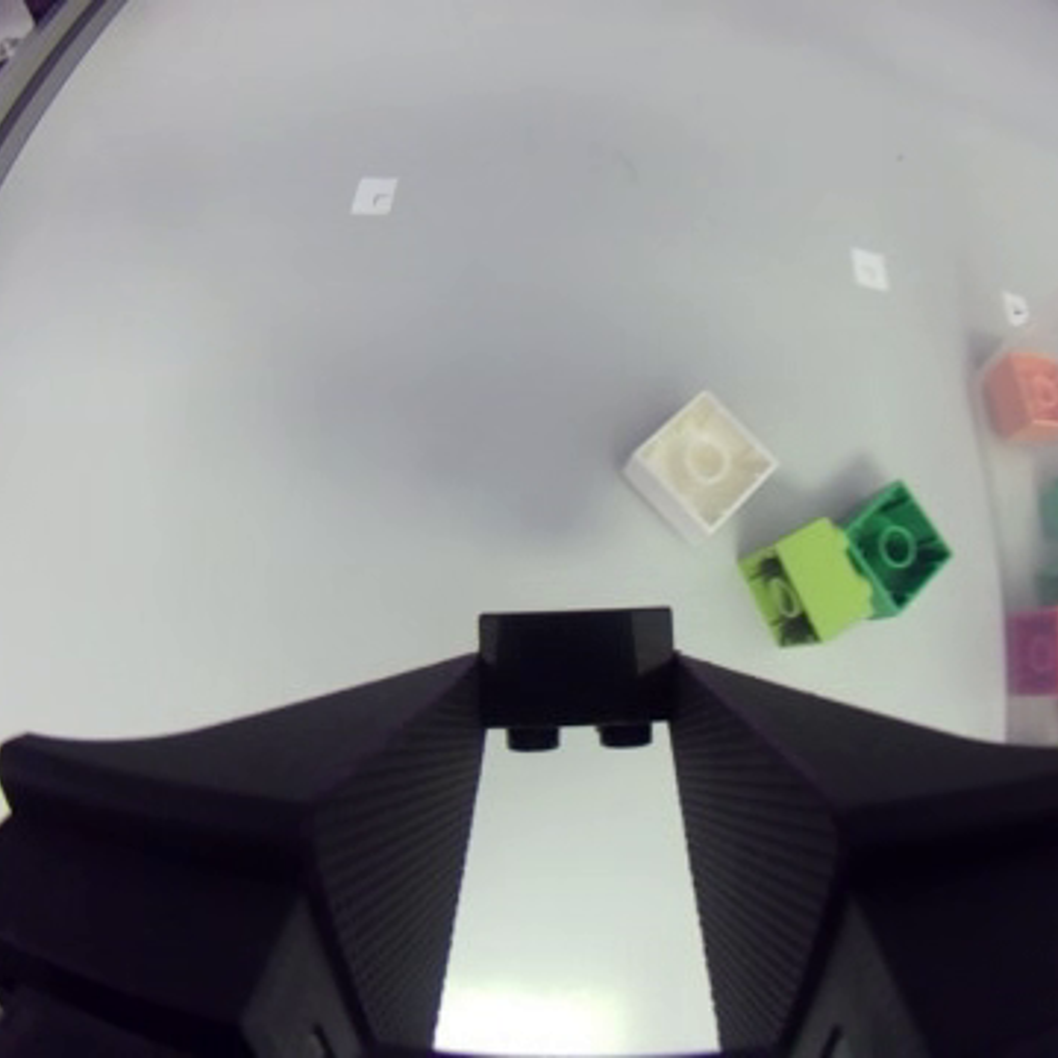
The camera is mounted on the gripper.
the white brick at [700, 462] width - 0.036 metres
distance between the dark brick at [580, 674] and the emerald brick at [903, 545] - 0.140 metres
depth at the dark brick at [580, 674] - 0.100 metres
